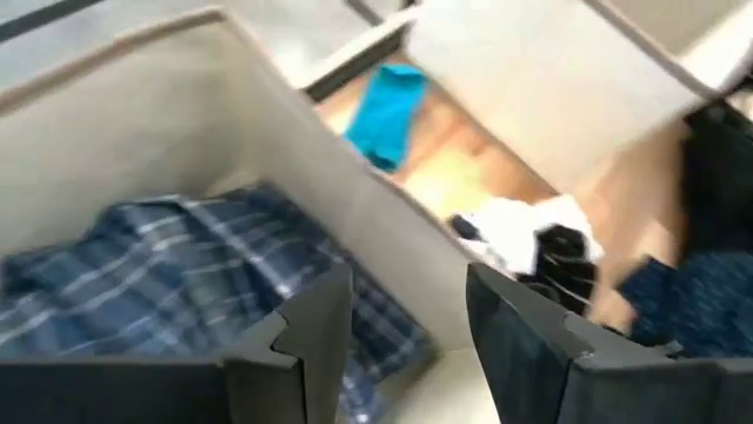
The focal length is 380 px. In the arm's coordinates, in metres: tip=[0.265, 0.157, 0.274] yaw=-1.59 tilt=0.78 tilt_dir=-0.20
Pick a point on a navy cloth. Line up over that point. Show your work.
Navy cloth: at (184, 265)
Where the gripper would land: (338, 354)
Gap right in the image ≈ -0.118 m
Gap up in the image ≈ 0.049 m
Image right, in the arm's axes = (cos(yaw), sin(yaw)) = (cos(-1.59), sin(-1.59)) = (-0.019, -1.000)
Image up, in the arm's axes = (-sin(yaw), cos(yaw)) = (1.000, -0.019)
Move = gap right · image right + gap up · image up = -0.118 · (-0.019, -1.000) + 0.049 · (1.000, -0.019) = (0.051, 0.117) m
Target = tip + move = (0.265, 0.157) + (0.051, 0.117) = (0.316, 0.274) m
Length of the move = √(0.051² + 0.117²) = 0.128 m
Lined up already (within 0.02 m)? 0.128 ≥ 0.02, so no
